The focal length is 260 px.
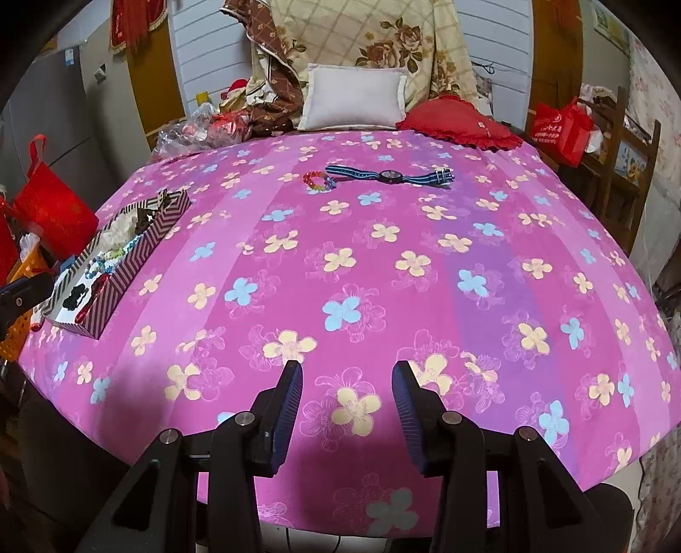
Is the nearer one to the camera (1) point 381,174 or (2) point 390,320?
(2) point 390,320

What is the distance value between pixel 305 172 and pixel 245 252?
0.834 feet

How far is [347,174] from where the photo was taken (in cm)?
42.6

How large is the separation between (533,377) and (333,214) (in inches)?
12.67

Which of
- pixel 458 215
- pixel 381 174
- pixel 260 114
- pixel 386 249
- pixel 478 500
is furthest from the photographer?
pixel 260 114

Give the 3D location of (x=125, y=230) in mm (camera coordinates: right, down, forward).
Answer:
(-425, -139, 368)

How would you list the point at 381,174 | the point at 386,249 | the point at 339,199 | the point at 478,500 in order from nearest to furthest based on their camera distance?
1. the point at 478,500
2. the point at 386,249
3. the point at 339,199
4. the point at 381,174

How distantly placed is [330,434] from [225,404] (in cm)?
9.1

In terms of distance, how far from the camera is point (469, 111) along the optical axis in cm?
63.3

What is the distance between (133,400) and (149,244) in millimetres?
268

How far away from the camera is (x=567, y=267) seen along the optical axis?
0.271m

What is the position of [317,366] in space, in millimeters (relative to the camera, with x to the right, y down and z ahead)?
(-21, 54, 214)

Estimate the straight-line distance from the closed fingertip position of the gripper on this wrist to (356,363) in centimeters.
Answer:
8.6

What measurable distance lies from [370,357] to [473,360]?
0.297 ft

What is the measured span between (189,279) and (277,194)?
0.718 feet

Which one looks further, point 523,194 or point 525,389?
point 523,194

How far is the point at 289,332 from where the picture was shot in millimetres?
238

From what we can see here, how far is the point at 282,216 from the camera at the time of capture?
36.9 centimetres

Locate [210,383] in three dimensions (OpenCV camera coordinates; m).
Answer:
(-0.118, 0.073, 0.206)

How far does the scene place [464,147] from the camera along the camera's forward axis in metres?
0.583

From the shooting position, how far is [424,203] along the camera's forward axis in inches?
14.75

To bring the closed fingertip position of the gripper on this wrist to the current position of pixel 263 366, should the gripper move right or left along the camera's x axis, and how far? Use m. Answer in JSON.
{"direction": "left", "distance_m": 0.070}

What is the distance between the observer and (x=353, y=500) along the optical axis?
142 mm

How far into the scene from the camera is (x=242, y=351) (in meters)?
0.226

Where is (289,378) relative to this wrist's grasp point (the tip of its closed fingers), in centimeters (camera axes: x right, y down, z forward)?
(-2.3, -0.5, -2.7)

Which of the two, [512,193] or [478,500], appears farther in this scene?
[512,193]

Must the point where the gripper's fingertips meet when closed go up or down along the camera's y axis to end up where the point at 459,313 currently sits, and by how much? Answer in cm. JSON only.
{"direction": "up", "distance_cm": 2.5}
